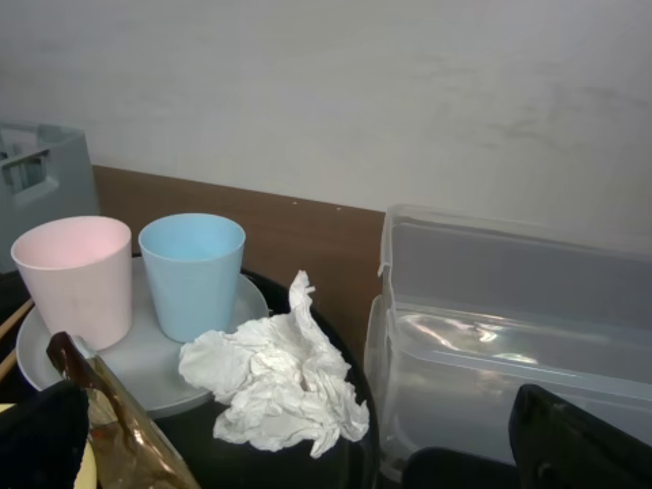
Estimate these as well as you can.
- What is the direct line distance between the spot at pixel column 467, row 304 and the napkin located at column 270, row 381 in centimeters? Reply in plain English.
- They're about 22.1 cm apart.
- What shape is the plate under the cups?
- Round
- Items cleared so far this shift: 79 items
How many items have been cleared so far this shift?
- 79 items
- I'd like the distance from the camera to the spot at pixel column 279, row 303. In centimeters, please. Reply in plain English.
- 39.5 cm.
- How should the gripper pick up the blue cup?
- Grip it gently by its sides or rim so the thin wall doesn't get squashed.
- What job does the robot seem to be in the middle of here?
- Clearing up a used tray
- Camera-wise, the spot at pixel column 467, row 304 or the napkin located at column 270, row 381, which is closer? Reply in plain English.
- Pretty sure it's the napkin located at column 270, row 381.
